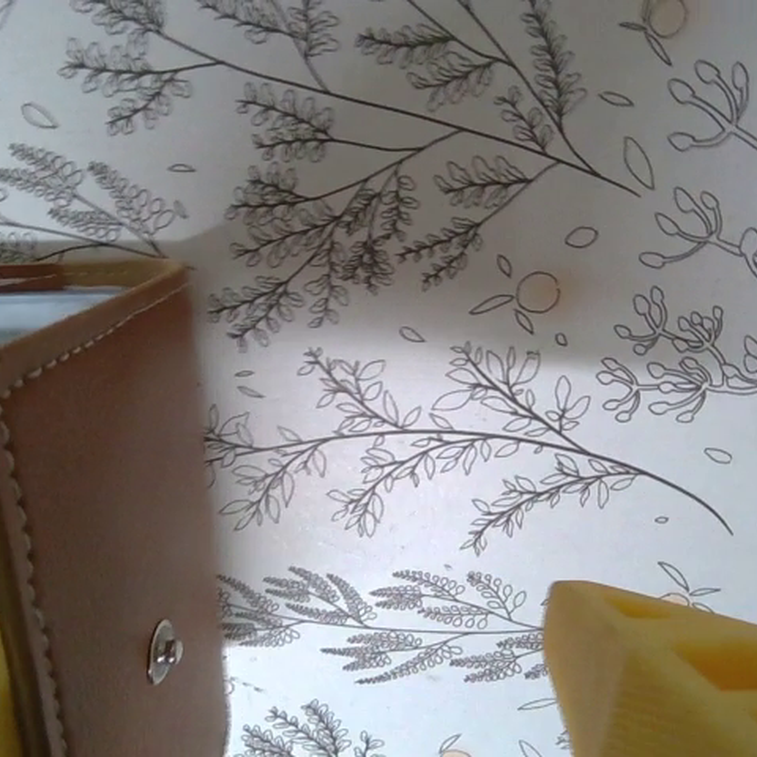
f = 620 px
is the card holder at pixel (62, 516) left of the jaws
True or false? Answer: True.
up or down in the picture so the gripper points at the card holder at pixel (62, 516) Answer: Up.
